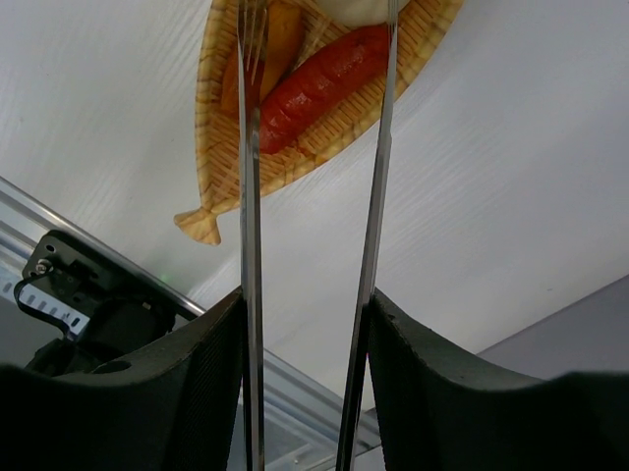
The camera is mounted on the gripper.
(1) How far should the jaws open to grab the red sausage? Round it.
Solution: 1 in
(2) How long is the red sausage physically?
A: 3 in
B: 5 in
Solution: A
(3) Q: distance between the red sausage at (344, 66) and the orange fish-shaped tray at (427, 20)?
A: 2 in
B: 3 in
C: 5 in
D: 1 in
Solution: A
